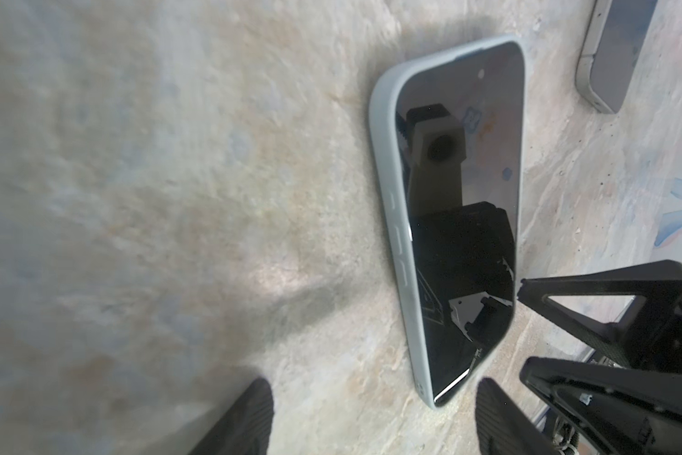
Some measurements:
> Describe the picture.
A phone with a pale blue edge and a dark, reflective screen lies on a mottled surface, with black gripper parts near it and part of another device at the upper right.
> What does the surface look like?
It is a mottled, stone-like surface in beige and grey tones.
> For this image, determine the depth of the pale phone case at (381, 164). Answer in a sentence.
The depth is 9.6 cm.
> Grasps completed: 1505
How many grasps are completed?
1505 grasps have been completed.
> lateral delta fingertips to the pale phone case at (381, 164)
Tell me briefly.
Just about 0.4 cm to the right.
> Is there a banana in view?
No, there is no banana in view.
